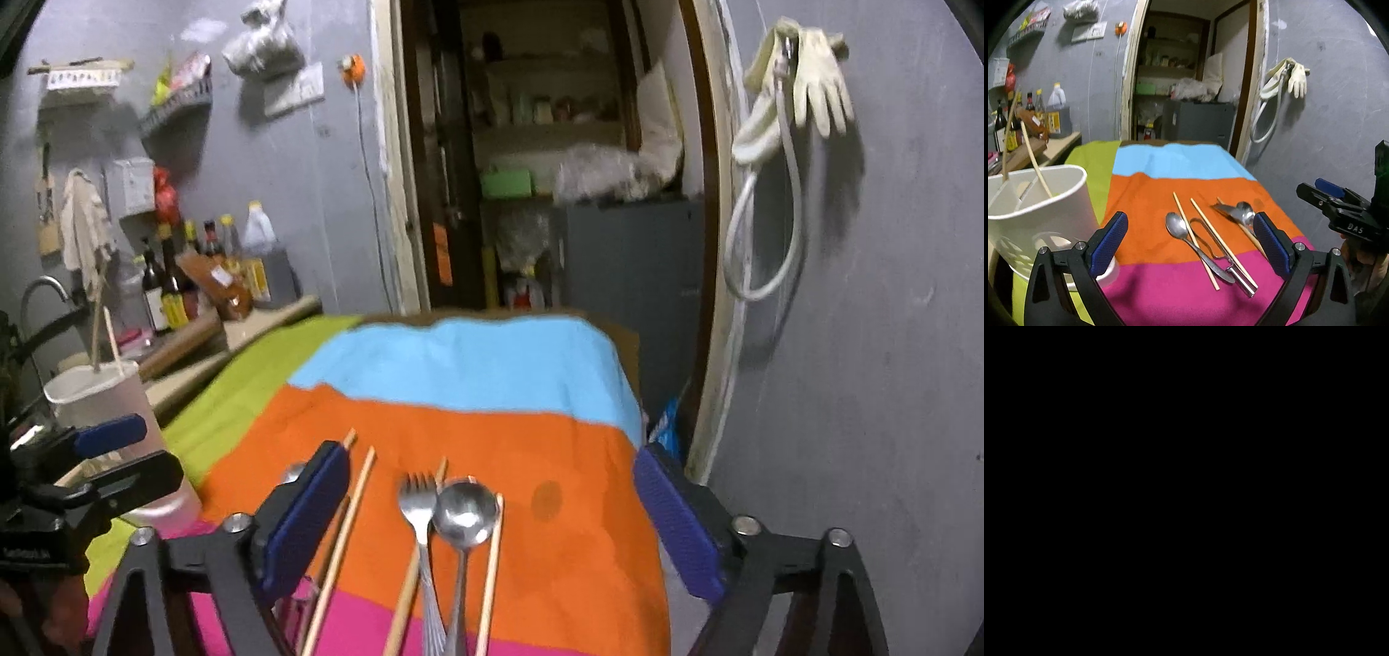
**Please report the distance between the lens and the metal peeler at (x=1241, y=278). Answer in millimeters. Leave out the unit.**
151

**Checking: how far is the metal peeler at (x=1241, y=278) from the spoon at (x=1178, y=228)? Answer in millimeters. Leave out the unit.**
116

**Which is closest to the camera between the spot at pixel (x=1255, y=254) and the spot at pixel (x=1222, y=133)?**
spot at pixel (x=1255, y=254)

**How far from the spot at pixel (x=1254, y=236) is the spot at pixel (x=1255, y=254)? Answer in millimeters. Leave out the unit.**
35

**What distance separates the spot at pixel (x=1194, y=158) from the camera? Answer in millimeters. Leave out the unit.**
422

